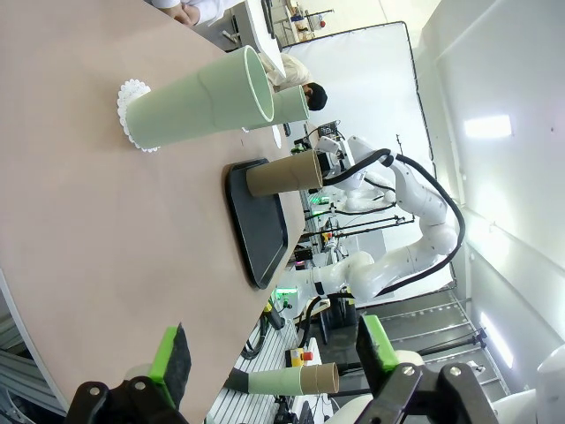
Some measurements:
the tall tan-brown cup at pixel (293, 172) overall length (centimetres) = 16.0
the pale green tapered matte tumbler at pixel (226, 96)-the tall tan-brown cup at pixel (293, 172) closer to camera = pale green tapered matte tumbler
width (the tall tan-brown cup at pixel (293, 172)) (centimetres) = 6.9
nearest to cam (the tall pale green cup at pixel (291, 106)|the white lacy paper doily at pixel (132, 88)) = white lacy paper doily
